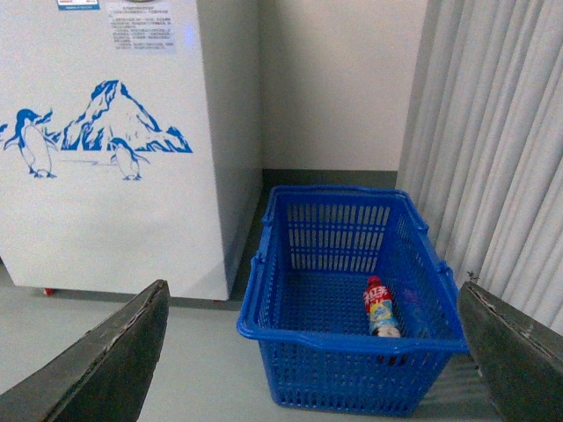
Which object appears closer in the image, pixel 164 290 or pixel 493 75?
pixel 164 290

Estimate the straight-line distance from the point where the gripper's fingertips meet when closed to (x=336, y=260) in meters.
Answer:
0.79

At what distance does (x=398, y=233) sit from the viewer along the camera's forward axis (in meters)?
0.75

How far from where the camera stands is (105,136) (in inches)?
22.92

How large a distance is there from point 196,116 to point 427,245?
1.424 ft

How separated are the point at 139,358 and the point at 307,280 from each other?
0.81 m

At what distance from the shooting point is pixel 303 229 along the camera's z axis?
2.761 feet

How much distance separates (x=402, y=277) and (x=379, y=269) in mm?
152

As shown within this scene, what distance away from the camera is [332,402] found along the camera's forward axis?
0.60m

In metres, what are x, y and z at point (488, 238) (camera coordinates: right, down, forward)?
(0.371, 0.042, 0.623)

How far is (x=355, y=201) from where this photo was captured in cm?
79.4

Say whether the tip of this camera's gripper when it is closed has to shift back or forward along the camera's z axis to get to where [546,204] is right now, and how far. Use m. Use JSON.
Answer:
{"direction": "forward", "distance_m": 0.377}

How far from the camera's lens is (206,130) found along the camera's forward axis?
0.57m

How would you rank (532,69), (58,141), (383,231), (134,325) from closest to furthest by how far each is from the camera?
(134,325) → (532,69) → (58,141) → (383,231)

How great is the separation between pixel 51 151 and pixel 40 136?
2.9 cm

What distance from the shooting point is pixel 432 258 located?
0.56 meters

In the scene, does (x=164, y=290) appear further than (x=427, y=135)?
No

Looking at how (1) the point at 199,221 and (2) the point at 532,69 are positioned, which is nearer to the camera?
(2) the point at 532,69

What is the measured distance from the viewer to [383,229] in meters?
0.81

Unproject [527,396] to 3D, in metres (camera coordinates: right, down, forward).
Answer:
(0.054, 0.040, 0.076)

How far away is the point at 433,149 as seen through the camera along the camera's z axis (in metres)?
0.84

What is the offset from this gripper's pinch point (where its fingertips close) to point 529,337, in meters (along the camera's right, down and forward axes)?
(0.046, 0.004, -0.025)

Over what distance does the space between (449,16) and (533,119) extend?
339mm

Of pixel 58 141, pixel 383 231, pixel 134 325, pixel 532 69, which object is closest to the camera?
pixel 134 325

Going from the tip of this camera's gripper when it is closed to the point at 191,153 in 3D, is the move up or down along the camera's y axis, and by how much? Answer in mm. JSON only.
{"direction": "up", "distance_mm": 126}

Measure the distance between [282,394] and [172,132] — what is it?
48.2cm

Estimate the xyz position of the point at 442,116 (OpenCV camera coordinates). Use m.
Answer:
(0.365, -0.226, 0.795)
